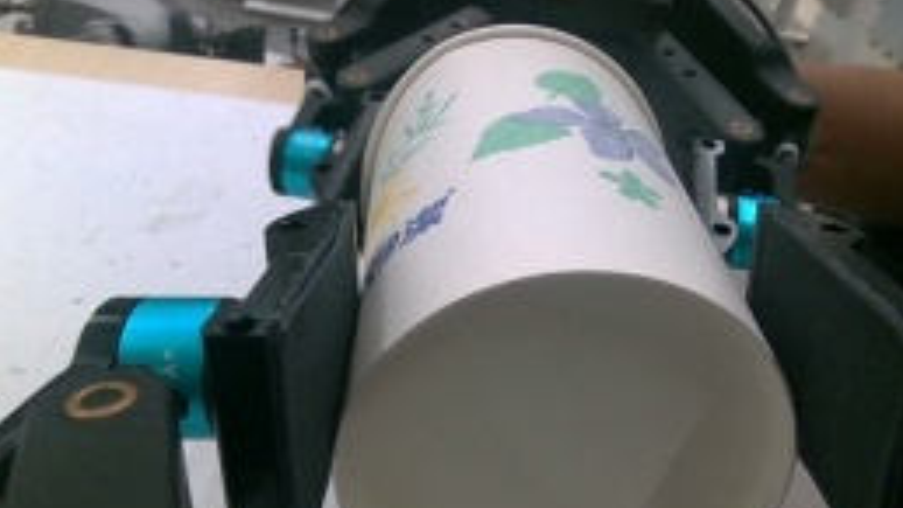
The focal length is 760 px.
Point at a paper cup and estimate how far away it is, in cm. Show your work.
Location: (565, 439)
Edge pixels: (360, 316), (771, 356)
Size in the image = √((771 - 360)² + (356 - 316)²) = 413 px
Physical size ≈ 4.6 cm
Depth = focal length · physical size / size in the image = 760 · 4.6 / 413 = 8.5 cm
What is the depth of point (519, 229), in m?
0.085
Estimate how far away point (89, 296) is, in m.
0.307
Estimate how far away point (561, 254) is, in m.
0.080
